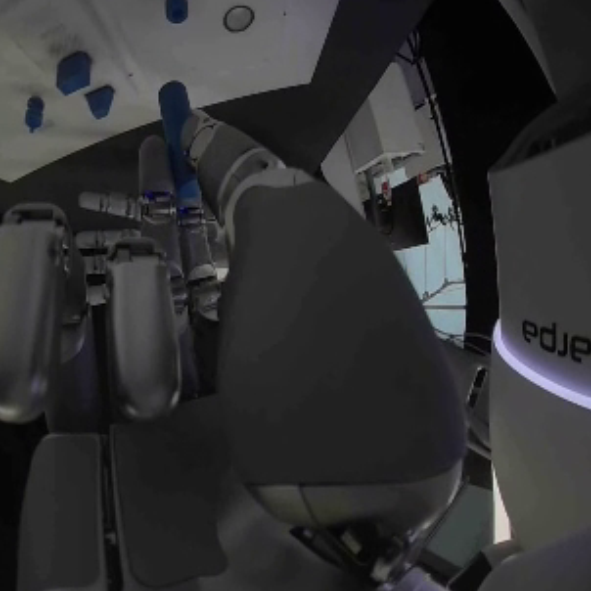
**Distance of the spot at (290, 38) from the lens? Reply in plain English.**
I'd say 0.179 metres.

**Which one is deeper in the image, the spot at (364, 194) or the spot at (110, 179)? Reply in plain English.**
The spot at (364, 194).

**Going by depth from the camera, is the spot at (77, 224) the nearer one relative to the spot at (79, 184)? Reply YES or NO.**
NO

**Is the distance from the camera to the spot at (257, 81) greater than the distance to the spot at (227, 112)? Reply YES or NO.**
NO

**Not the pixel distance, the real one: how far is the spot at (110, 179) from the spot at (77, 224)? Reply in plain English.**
0.220 metres or so.

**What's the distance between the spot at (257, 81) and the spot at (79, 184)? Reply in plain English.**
I'd say 0.285 metres.

